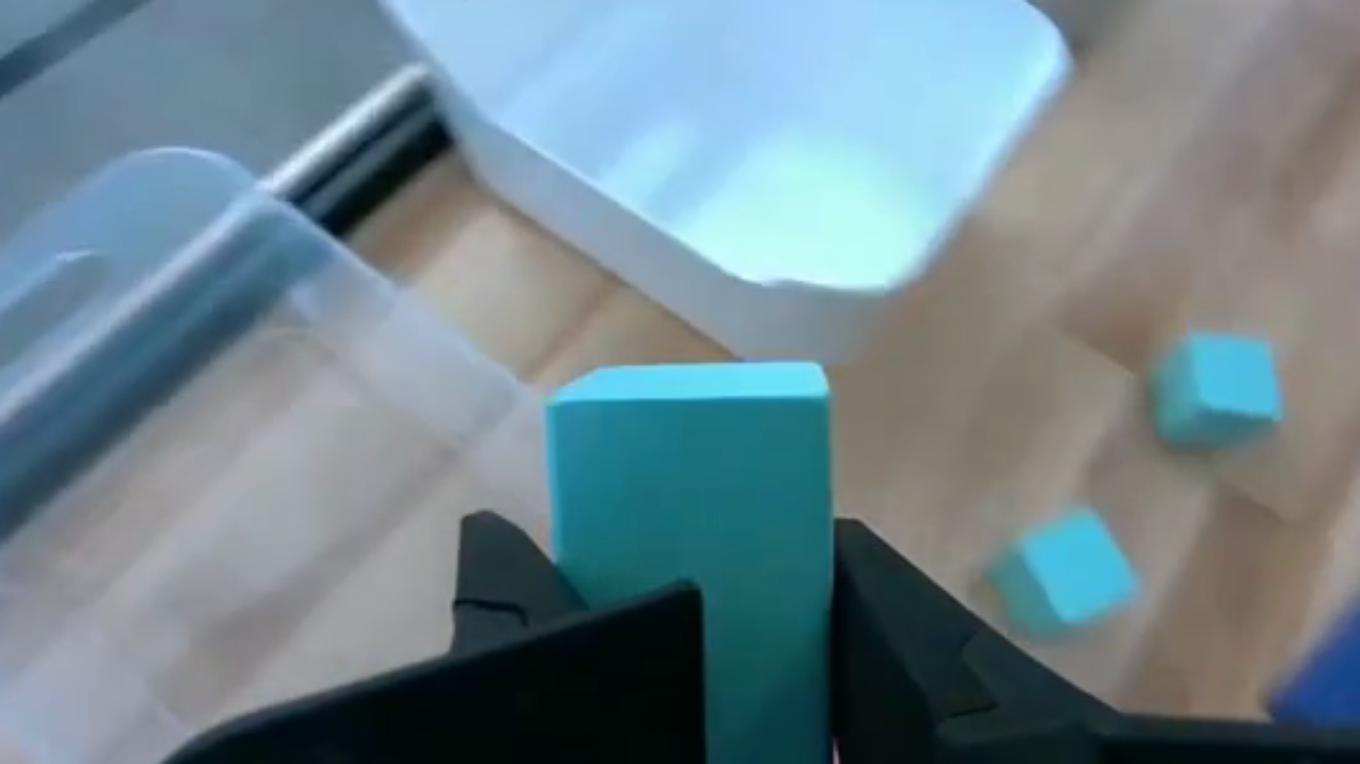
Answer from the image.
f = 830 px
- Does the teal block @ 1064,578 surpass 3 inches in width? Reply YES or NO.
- NO
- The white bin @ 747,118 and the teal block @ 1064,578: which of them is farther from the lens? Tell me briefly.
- The more distant is the white bin.
